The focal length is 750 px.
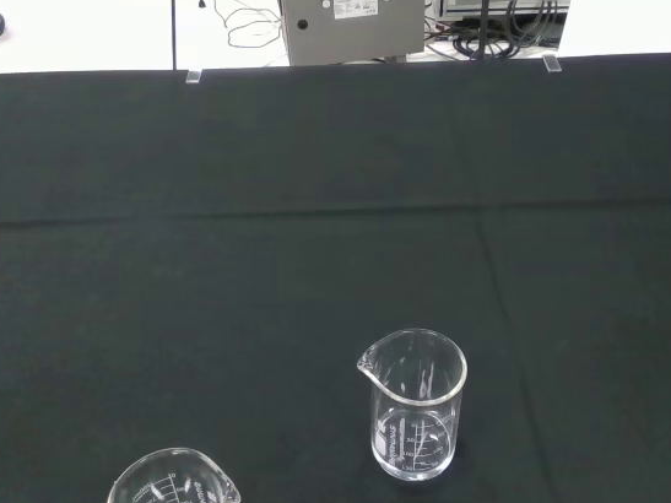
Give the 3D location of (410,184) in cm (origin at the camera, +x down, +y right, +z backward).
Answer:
(-7.5, 8.4, -83.8)

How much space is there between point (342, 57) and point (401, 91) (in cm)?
94.2

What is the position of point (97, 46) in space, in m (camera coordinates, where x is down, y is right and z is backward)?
(-0.645, -0.743, -2.380)

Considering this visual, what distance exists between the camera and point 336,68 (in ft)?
3.454

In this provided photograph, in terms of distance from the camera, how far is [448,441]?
1.775 feet

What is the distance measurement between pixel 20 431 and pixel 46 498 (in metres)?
0.071

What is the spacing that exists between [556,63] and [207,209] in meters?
0.553

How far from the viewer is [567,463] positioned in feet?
1.860

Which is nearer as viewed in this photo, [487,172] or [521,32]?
[487,172]

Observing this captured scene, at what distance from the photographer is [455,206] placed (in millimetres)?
807

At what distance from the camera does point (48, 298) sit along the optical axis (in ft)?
2.348

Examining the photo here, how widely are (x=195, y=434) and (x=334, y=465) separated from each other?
11.3 centimetres

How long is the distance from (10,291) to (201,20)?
6.262ft

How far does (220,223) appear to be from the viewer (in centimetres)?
79.4

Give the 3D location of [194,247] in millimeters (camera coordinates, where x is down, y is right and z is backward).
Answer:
(-4, -143, -766)

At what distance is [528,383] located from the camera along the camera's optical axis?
0.624 meters

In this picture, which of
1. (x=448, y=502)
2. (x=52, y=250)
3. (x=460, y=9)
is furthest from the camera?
(x=460, y=9)

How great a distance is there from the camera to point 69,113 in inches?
38.25

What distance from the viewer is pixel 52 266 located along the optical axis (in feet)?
2.460

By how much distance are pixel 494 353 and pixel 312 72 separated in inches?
21.48

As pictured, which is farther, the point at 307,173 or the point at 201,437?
the point at 307,173

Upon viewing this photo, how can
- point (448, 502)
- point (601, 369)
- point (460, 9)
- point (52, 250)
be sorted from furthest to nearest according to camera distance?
point (460, 9), point (52, 250), point (601, 369), point (448, 502)
